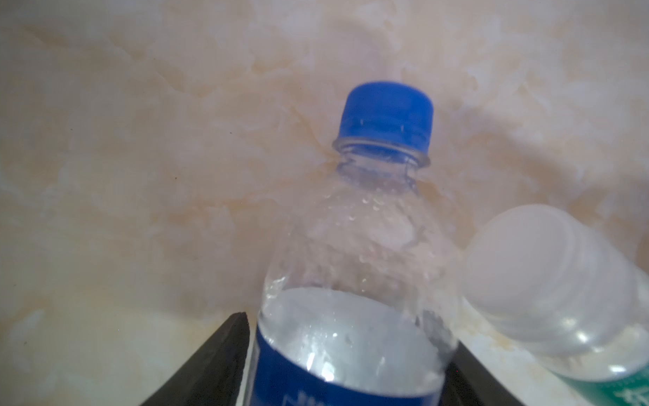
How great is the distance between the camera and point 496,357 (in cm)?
11.0

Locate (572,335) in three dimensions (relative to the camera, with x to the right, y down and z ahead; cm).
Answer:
(6.8, 3.4, 6.4)

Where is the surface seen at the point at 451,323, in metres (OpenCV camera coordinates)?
(0.058, 0.051, 0.107)

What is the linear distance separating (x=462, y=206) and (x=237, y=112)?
4.43 inches

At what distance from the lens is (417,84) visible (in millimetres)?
107

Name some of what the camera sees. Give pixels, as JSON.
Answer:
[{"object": "white-capped bottle", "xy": [558, 284]}, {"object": "blue-capped bottle", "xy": [358, 284]}]

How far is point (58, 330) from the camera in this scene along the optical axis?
112 mm

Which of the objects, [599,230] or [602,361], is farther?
[599,230]

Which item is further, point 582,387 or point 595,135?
point 595,135

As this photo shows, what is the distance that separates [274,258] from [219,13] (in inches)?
4.32

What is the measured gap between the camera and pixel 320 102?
108 millimetres

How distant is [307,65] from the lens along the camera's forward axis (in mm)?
108

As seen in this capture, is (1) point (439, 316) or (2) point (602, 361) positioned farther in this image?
(1) point (439, 316)

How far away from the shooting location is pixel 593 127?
10.6 centimetres

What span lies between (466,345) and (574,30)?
14.9cm

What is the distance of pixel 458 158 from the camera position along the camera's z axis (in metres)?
0.108

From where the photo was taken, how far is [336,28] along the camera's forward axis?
107 mm

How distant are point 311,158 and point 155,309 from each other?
9.7cm
